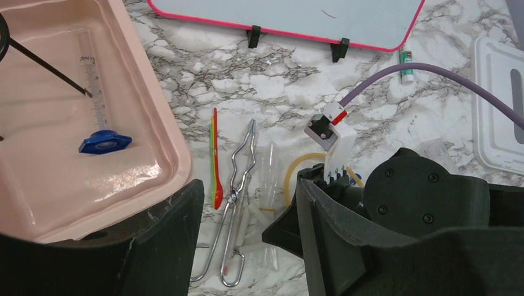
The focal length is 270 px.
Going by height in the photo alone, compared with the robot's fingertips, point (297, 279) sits lower.
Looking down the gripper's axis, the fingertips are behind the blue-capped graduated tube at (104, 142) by 12.8 centimetres.
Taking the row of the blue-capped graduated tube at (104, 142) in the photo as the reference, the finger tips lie below it.
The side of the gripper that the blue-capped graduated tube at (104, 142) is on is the left.
